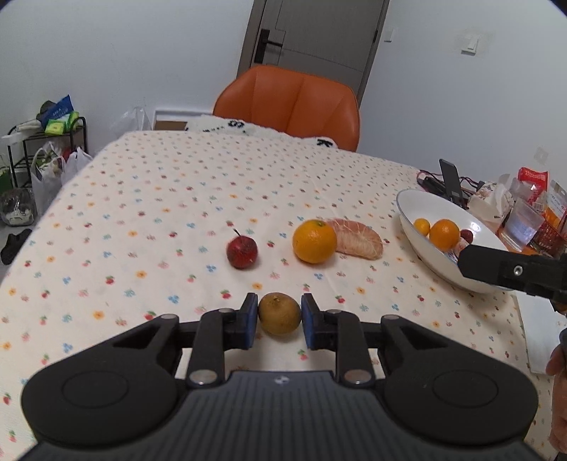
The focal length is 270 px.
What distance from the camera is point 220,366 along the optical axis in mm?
66

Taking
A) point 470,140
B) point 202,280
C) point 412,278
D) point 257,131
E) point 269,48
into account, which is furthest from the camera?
point 269,48

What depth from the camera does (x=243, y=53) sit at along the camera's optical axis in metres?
1.32

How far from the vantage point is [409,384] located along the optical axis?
0.05m

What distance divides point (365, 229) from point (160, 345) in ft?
0.75

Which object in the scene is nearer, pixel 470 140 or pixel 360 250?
pixel 360 250

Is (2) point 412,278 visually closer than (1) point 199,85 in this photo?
Yes

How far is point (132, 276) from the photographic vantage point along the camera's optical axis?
0.568 feet

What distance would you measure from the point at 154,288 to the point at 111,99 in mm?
1744

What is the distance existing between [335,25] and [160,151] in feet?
5.43

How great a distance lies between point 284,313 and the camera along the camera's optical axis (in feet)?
0.46

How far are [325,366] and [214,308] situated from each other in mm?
83

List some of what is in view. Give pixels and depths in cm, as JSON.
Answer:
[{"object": "red fruit", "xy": [242, 252], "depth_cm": 20.1}, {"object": "brown fruit", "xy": [279, 318], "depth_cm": 13.9}, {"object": "bench", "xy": [149, 213], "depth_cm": 23.7}, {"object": "peeled segment", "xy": [358, 239], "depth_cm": 25.3}]

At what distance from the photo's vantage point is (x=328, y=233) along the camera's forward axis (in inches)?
8.72

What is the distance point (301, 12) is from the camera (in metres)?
1.21

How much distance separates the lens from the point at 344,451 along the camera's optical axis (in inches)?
1.43

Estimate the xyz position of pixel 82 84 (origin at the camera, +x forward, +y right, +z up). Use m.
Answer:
(1.116, -1.287, 0.987)

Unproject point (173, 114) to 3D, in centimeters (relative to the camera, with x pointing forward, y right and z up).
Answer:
(145.8, -69.0, 78.1)
